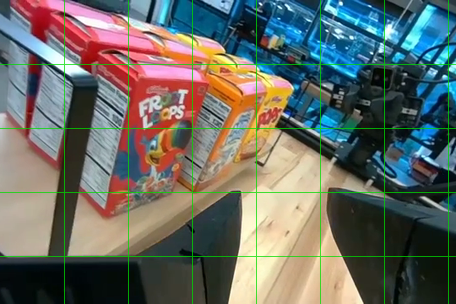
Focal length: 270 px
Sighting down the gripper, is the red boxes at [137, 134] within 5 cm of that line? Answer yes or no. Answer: No
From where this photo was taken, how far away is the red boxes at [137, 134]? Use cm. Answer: 18.7 cm
